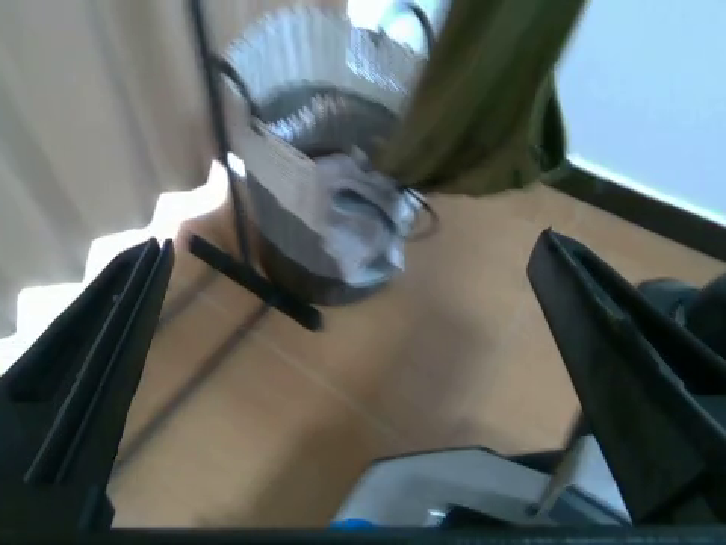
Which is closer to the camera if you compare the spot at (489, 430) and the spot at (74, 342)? the spot at (74, 342)
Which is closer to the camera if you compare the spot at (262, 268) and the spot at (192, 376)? the spot at (192, 376)
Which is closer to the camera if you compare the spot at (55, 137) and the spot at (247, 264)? the spot at (55, 137)
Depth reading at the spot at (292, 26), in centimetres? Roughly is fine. ~95 cm
